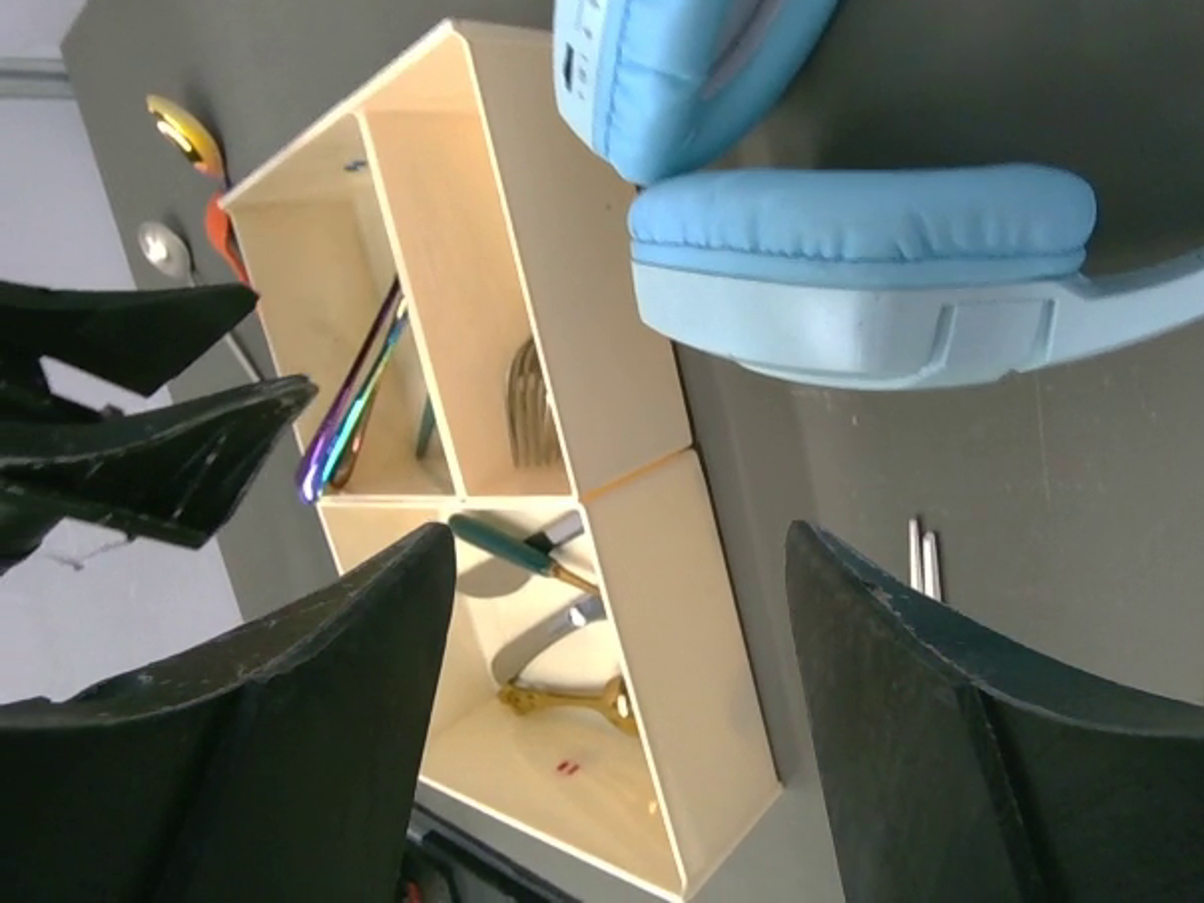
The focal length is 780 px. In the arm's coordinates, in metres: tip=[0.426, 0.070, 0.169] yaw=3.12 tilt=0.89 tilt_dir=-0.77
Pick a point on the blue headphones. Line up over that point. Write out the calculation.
Blue headphones: at (931, 276)
Where the gripper would land: (931, 390)
Gap right in the picture: about 0.029 m
Gap up in the picture: about 0.047 m
Picture right, in the arm's axes = (cos(yaw), sin(yaw)) = (cos(3.12), sin(3.12)) = (-1.000, 0.022)
Picture up, in the arm's axes = (-sin(yaw), cos(yaw)) = (-0.022, -1.000)
Move = gap right * picture right + gap up * picture up = 0.029 * (-1.000, 0.022) + 0.047 * (-0.022, -1.000) = (-0.030, -0.046) m
Goal = tip + move = (0.426, 0.070) + (-0.030, -0.046) = (0.396, 0.024) m
Distance to move = sqrt((-0.030)^2 + (-0.046)^2) = 0.055 m
Lined up before the move (within 0.02 m)? 0.055 >= 0.02, so no
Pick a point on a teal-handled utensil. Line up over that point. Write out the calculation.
Teal-handled utensil: at (475, 533)
Where the gripper would land: (931, 390)
Gap right in the picture: about -0.234 m
Gap up in the picture: about -0.122 m
Picture right, in the arm's axes = (cos(yaw), sin(yaw)) = (cos(3.12), sin(3.12)) = (-1.000, 0.022)
Picture up, in the arm's axes = (-sin(yaw), cos(yaw)) = (-0.022, -1.000)
Move = gap right * picture right + gap up * picture up = -0.234 * (-1.000, 0.022) + (-0.122) * (-0.022, -1.000) = (0.237, 0.117) m
Goal = tip + move = (0.426, 0.070) + (0.237, 0.117) = (0.663, 0.187) m
Distance to move = sqrt(0.237^2 + 0.117^2) = 0.264 m
Lined up before the move (within 0.02 m)? 0.264 >= 0.02, so no
